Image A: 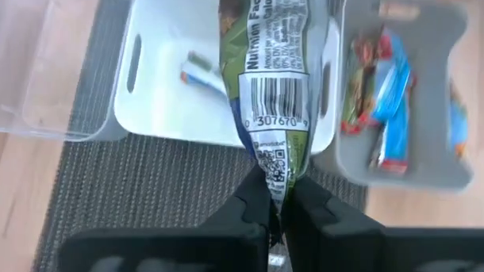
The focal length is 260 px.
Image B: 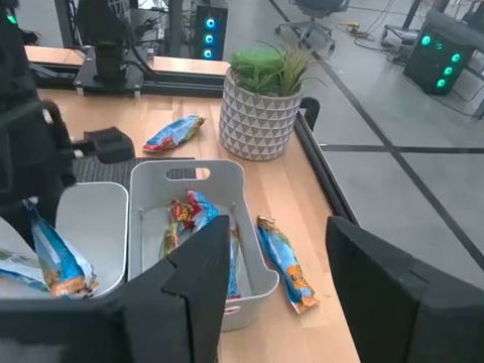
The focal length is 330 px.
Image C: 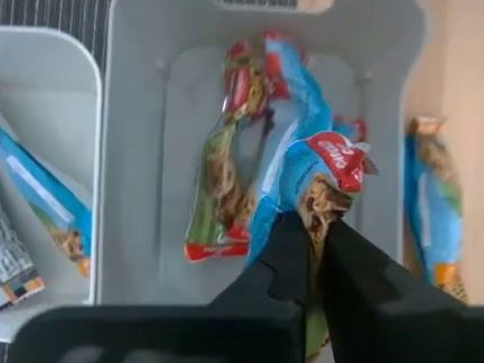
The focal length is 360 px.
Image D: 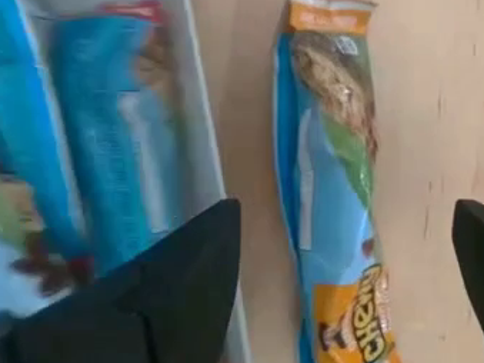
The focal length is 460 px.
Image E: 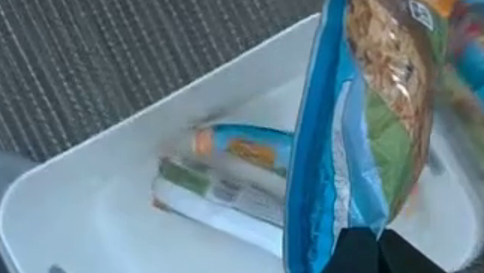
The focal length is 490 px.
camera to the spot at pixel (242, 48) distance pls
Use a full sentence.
The camera is separated from the spot at pixel (242, 48) by 0.313 metres.
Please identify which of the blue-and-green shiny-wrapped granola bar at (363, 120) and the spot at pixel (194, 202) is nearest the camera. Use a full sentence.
In this photo, of the blue-and-green shiny-wrapped granola bar at (363, 120) and the spot at pixel (194, 202), the one closer to the camera is the blue-and-green shiny-wrapped granola bar at (363, 120).
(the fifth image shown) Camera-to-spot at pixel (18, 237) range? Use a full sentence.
The camera is separated from the spot at pixel (18, 237) by 0.239 metres.
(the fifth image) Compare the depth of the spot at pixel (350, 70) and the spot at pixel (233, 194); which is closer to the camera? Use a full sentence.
Measured from the camera, the closer of the spot at pixel (350, 70) and the spot at pixel (233, 194) is the spot at pixel (350, 70).
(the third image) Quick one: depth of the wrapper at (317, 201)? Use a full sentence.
Relative to the camera, the wrapper at (317, 201) sits at a depth of 0.092 metres.
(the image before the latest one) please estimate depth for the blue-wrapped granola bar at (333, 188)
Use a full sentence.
The blue-wrapped granola bar at (333, 188) sits 0.135 metres from the camera.
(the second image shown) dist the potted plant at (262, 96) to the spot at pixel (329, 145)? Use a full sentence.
The vector from the potted plant at (262, 96) to the spot at pixel (329, 145) has a length of 1.883 metres.
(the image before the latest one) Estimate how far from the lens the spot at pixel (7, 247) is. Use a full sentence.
The camera sees the spot at pixel (7, 247) at a depth of 0.131 metres.
